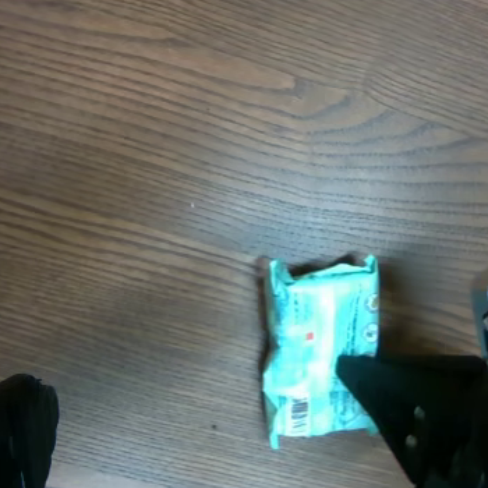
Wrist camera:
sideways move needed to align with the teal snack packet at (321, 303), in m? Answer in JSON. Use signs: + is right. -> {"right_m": 0.038}
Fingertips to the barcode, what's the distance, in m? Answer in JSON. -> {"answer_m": 0.208}
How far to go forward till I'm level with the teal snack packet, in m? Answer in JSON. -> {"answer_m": 0.162}
